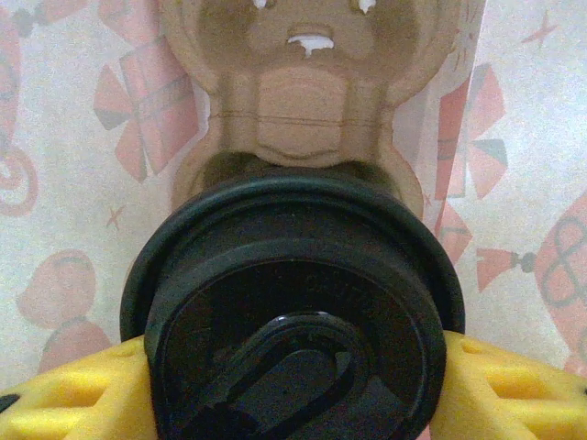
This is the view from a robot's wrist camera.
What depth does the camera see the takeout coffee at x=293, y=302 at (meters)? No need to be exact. roughly 0.07 m
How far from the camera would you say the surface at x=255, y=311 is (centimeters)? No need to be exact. roughly 7 cm
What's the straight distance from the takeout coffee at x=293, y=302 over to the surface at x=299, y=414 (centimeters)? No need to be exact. roughly 3 cm
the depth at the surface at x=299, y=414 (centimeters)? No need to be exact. roughly 8 cm
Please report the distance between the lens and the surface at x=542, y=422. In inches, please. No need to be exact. roughly 2 in
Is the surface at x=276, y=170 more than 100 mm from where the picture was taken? no
